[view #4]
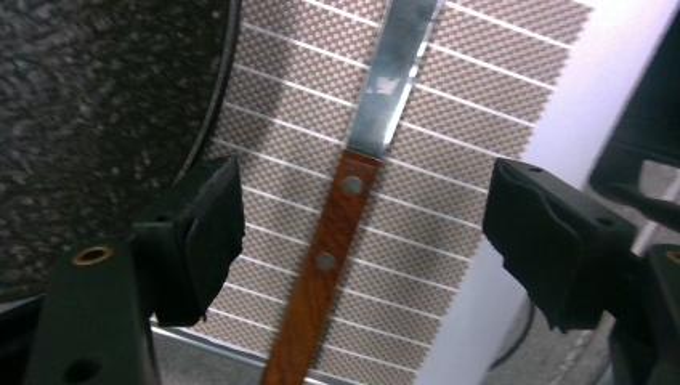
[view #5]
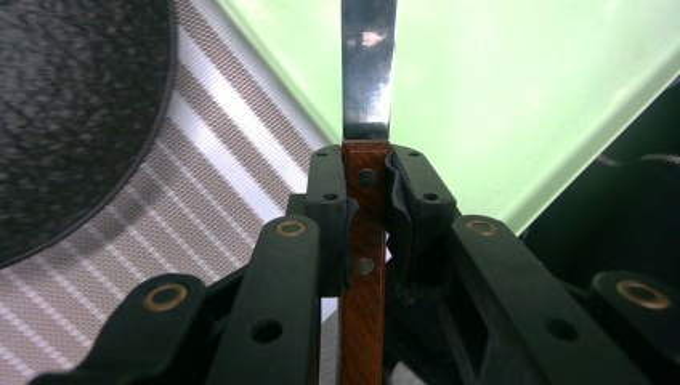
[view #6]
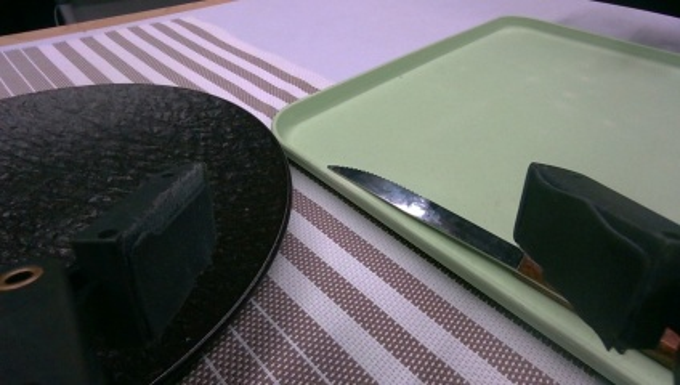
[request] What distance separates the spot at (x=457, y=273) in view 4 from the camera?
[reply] The depth is 130 millimetres.
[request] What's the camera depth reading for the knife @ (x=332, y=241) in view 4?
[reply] Its depth is about 125 millimetres.
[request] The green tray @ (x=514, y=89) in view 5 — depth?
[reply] Close to 216 millimetres.
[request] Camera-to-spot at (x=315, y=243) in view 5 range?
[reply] It's about 71 millimetres away.
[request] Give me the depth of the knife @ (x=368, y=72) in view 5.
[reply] It's roughly 96 millimetres from the lens.
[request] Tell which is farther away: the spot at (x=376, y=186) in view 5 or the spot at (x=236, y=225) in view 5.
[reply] It would be the spot at (x=236, y=225) in view 5.
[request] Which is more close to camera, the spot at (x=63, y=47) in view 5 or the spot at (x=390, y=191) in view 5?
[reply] The spot at (x=390, y=191) in view 5.
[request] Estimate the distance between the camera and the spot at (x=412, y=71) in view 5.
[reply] That's 199 millimetres.
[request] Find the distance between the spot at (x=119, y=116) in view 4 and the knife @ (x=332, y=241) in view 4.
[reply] Somewhere around 79 millimetres.
